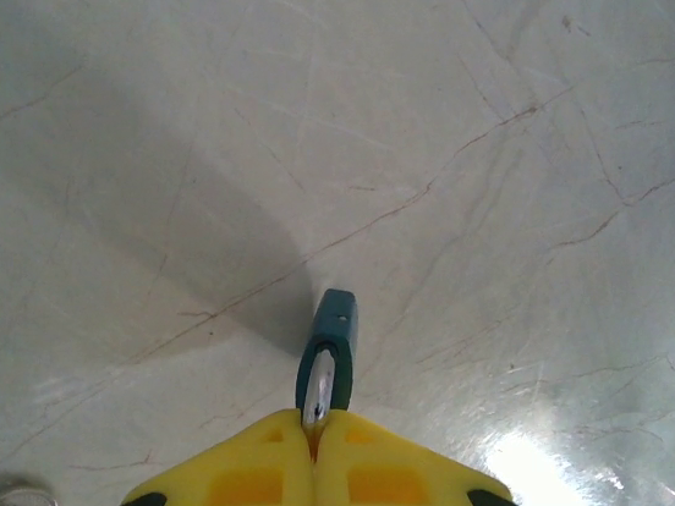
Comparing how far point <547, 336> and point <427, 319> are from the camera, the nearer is point <427, 319>.
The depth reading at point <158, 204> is 3.6 inches.
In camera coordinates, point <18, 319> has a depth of 3.4 inches.
